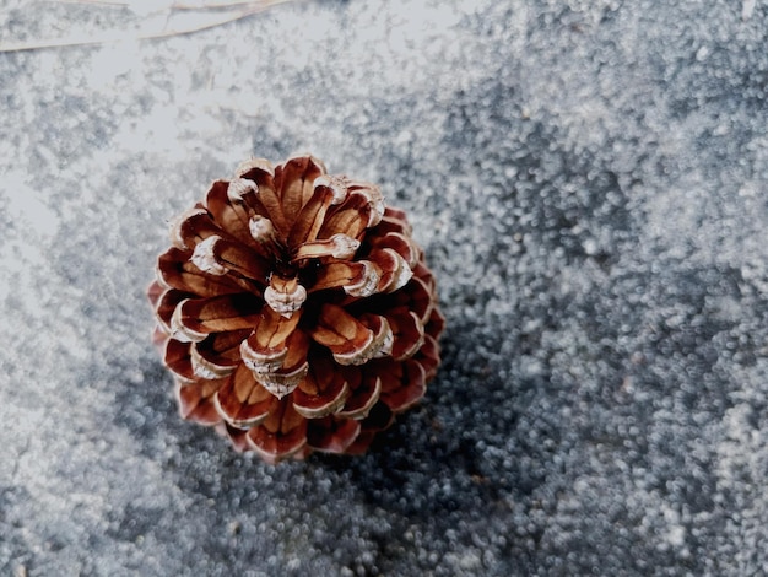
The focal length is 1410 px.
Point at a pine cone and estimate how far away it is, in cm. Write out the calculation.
Location: (296, 311)
Opposite edges: (237, 171), (355, 453)
Size in the image = √((355 − 237)² + (453 − 171)²) = 306 px
Real size ≈ 6.3 cm
Distance = focal length × real size / size in the image = 1410 × 6.3 / 306 = 29.0 cm
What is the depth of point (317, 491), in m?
0.33
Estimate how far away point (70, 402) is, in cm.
33.1
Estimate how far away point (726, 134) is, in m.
0.33
